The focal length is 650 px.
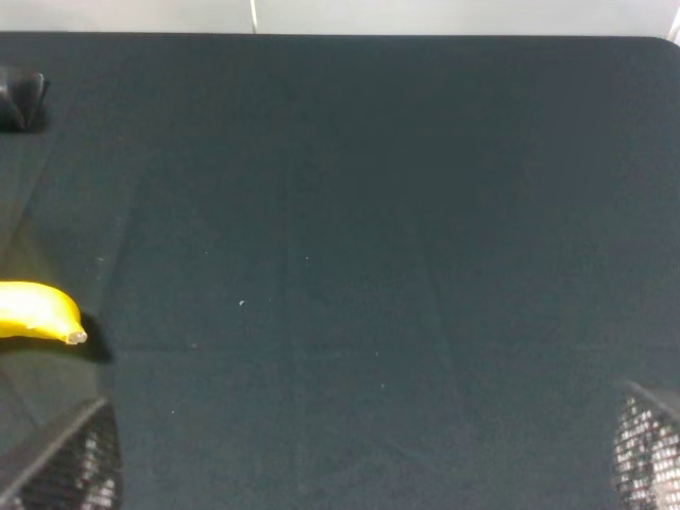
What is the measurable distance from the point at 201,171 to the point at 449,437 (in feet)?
0.945

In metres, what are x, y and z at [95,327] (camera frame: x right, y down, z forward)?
(-0.162, 0.047, 0.426)

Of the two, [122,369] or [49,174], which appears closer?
[122,369]

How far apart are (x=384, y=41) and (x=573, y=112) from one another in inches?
7.84

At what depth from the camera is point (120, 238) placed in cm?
47.8

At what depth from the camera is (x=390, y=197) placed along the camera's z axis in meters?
0.512

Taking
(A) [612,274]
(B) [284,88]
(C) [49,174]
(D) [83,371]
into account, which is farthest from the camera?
(B) [284,88]

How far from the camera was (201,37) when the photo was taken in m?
0.653

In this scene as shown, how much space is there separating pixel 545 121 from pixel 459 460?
332 mm

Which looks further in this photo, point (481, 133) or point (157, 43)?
point (157, 43)

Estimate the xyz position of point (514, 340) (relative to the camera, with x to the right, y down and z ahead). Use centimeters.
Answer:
(11.3, 5.6, 42.6)

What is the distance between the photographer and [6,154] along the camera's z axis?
53.5 cm

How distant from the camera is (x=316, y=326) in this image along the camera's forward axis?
0.430 m

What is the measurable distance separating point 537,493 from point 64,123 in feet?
1.543

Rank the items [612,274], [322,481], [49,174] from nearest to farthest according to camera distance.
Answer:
[322,481], [612,274], [49,174]

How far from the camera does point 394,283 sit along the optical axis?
45.5 cm

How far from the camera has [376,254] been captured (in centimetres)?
47.3

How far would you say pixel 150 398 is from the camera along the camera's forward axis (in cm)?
39.4

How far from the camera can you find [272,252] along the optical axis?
47.1 cm

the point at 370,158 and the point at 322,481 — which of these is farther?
the point at 370,158

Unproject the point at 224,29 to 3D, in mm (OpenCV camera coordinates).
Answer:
(-118, -229, 658)

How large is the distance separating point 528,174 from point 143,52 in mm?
382

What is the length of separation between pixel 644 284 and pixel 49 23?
598 mm
